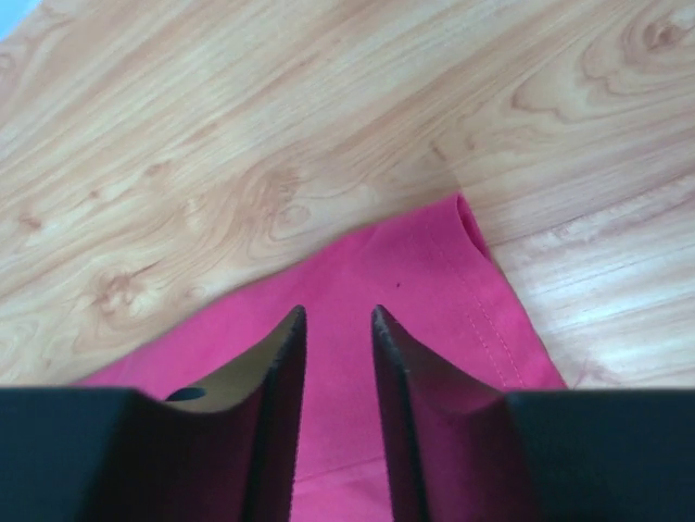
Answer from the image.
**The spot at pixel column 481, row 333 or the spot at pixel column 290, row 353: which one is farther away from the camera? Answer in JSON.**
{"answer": "spot at pixel column 481, row 333"}

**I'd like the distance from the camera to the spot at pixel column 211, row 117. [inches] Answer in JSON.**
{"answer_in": 7.7}

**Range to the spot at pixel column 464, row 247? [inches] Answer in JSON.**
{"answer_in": 6.7}

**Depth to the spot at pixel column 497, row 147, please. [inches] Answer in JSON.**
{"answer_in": 6.3}

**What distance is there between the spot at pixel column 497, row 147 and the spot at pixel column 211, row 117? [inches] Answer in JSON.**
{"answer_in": 5.0}

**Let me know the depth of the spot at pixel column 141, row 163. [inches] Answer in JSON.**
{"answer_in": 8.4}

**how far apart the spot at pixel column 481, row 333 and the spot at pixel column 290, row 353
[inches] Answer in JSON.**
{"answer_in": 4.0}

